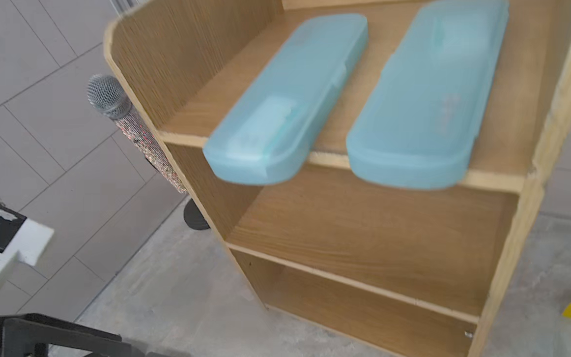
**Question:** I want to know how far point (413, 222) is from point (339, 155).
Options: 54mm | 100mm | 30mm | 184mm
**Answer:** 184mm

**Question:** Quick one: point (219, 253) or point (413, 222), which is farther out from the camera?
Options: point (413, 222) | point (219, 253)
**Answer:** point (219, 253)

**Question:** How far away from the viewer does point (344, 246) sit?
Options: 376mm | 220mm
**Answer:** 376mm

